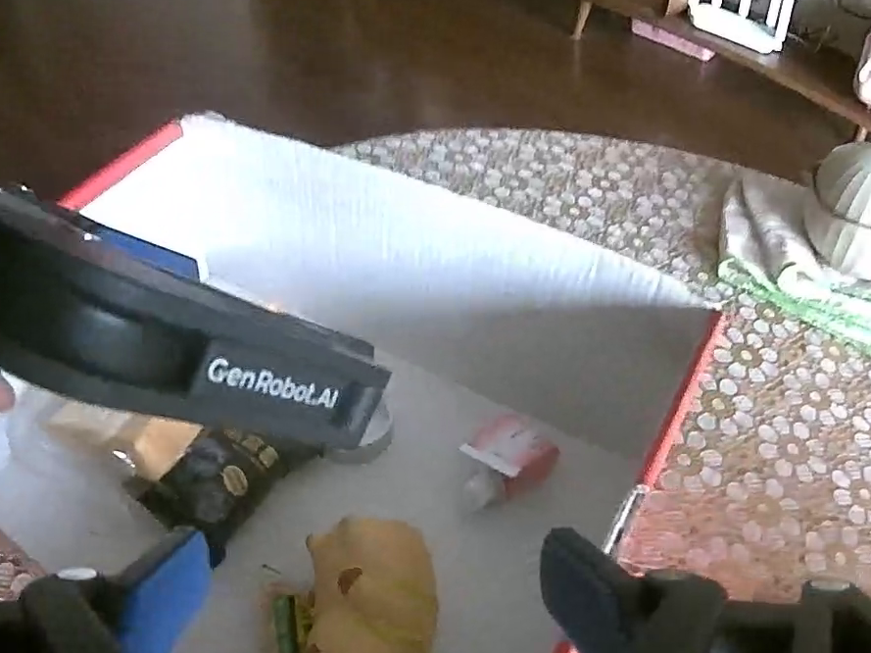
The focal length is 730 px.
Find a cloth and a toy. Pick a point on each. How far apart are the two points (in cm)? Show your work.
Cloth: pixel (765, 251), depth ≈ 43.0 cm
Toy: pixel (373, 597), depth ≈ 25.2 cm
Gap across the image ≈ 30.2 cm
Depth gap = 43.0 − 25.2 = 17.8 cm
Distance = √(gap across the image² + depth gap²) = √(30.2² + 17.8²) = 35.1 cm
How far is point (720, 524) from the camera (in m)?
0.315
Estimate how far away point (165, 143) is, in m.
0.349
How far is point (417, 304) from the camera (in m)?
0.350
